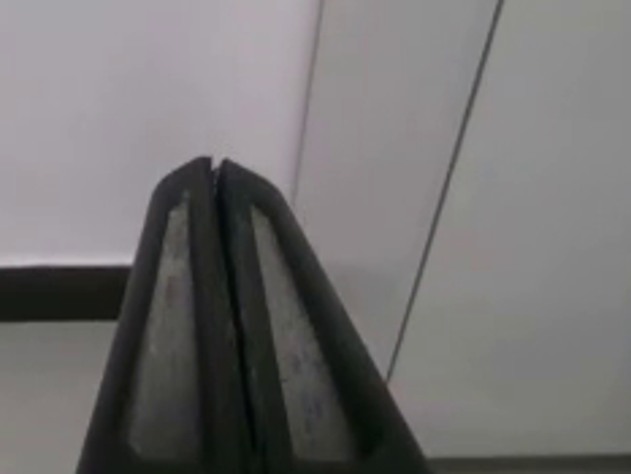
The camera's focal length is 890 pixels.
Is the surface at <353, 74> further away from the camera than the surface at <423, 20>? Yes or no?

Yes

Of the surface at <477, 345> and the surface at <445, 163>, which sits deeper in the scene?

The surface at <477, 345>

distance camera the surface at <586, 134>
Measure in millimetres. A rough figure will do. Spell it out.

Five hundred fifty-five millimetres

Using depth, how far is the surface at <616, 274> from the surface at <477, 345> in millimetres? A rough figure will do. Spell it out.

One hundred two millimetres

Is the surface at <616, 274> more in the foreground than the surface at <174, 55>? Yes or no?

Yes

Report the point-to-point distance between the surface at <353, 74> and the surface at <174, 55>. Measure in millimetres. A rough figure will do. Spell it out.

One hundred eighty-eight millimetres

